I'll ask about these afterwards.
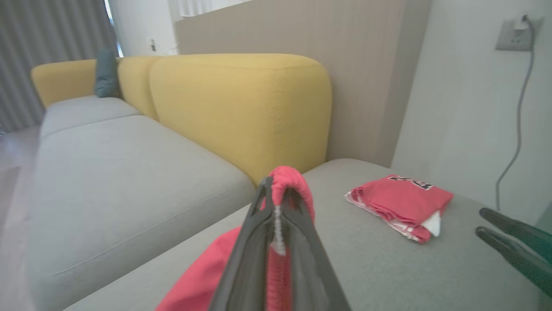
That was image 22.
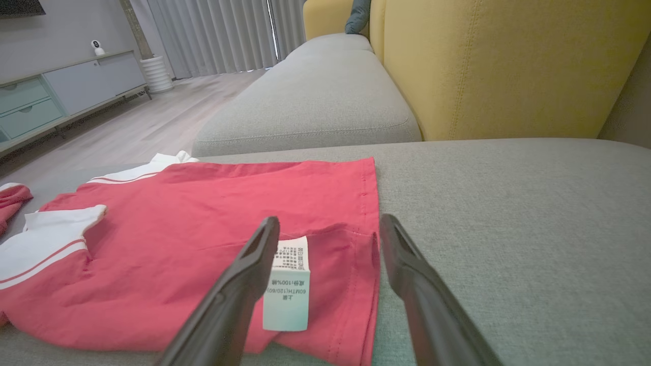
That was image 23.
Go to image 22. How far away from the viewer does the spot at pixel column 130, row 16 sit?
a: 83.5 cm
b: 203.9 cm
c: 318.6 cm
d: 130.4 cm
b
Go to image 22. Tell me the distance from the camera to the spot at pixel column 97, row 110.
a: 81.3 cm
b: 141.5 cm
b
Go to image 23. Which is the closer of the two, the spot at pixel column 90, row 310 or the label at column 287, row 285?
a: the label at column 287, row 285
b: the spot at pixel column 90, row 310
a
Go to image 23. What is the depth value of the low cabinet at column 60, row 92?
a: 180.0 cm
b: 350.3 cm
a
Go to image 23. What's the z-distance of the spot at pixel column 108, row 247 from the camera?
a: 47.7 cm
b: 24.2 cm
b
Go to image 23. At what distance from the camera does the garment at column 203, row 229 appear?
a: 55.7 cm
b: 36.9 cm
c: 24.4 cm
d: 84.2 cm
c
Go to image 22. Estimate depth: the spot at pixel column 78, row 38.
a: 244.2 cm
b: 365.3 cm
a
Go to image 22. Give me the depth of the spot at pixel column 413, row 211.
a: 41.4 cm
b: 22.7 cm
a
